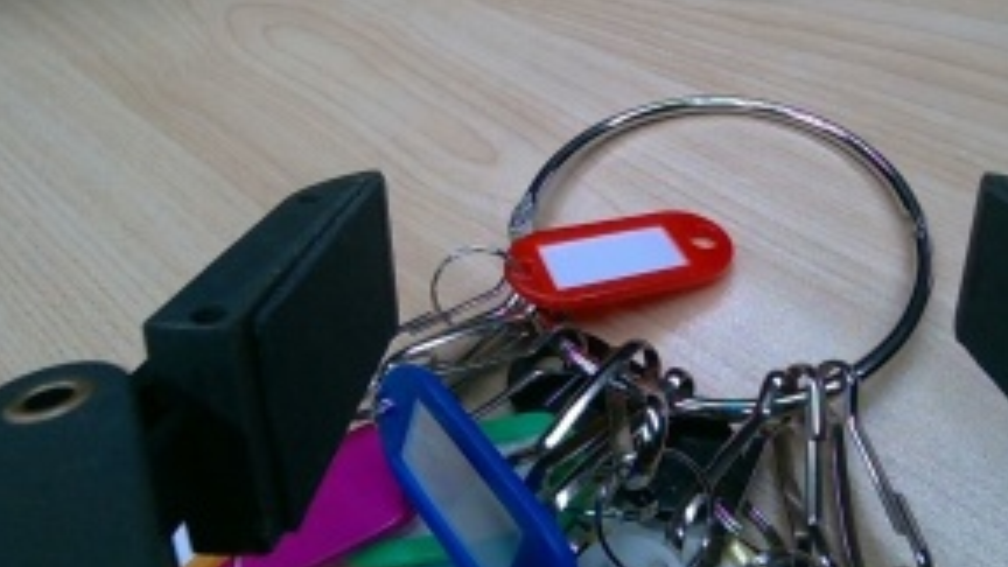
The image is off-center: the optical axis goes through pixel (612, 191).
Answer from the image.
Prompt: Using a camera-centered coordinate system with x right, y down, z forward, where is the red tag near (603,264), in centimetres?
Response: -0.2, 1.4, 14.8

